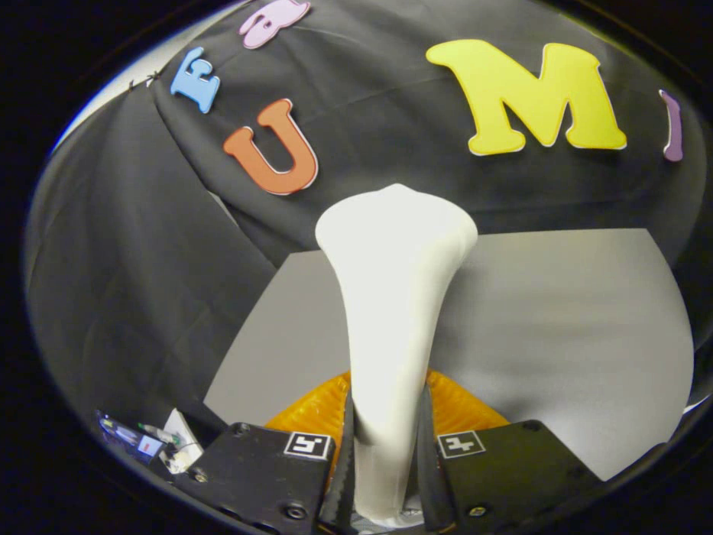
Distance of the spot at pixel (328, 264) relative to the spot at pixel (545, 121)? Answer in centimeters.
49.5 cm
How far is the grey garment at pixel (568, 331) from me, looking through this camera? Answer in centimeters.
13.4 cm
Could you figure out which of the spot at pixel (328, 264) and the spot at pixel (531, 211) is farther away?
the spot at pixel (531, 211)
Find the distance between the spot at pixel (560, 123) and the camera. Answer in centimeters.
25.3 cm
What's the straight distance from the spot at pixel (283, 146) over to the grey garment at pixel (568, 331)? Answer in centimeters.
66.2 cm
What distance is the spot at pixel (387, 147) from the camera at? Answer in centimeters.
46.9 cm
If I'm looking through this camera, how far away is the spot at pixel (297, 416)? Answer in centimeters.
8.5 cm
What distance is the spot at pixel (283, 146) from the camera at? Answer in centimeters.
52.4 cm
